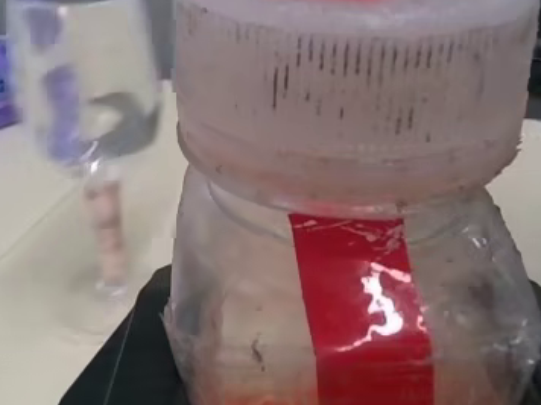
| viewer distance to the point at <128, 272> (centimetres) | 36.2 |
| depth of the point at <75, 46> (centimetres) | 24.1 |
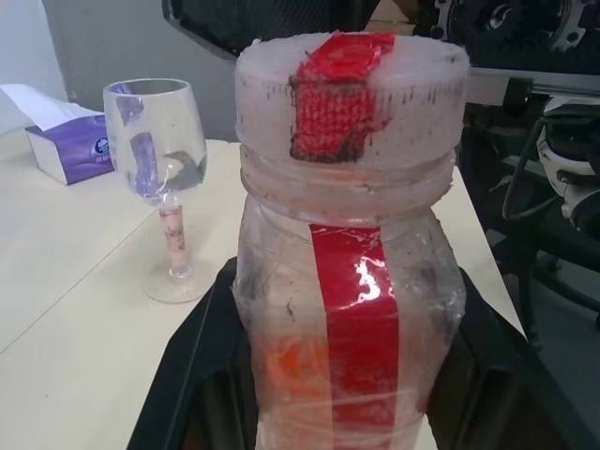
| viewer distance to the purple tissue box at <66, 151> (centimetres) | 47.1 |
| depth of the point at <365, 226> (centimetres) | 6.0 |
